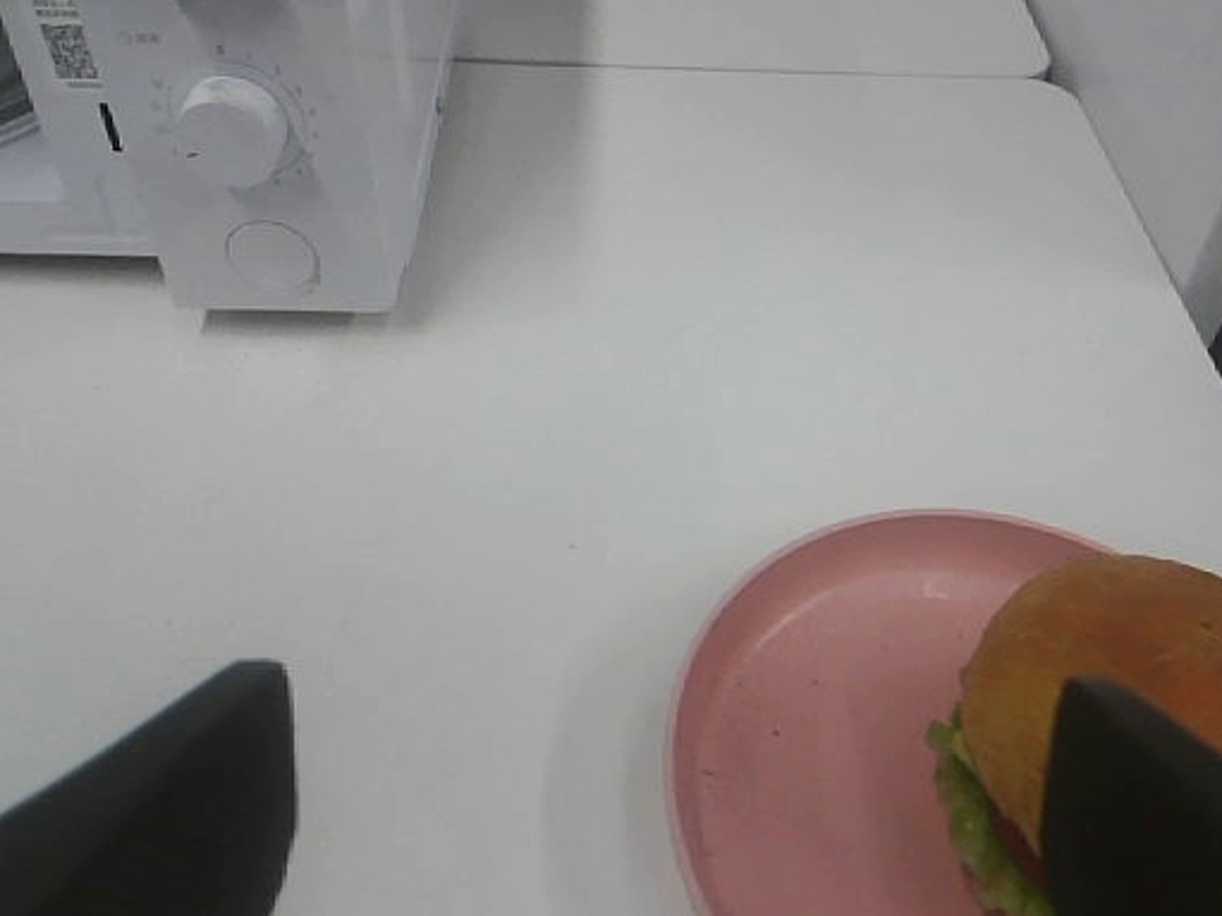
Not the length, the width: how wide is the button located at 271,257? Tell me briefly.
3.5 centimetres, roughly.

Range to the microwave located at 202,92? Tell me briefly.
I'd say 42.7 centimetres.

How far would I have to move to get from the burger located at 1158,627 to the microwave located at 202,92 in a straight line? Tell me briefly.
It's about 35.9 centimetres.

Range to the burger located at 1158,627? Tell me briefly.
Estimated at 28.1 centimetres.

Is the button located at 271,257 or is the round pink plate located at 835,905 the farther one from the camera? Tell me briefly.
I'd go with the button.

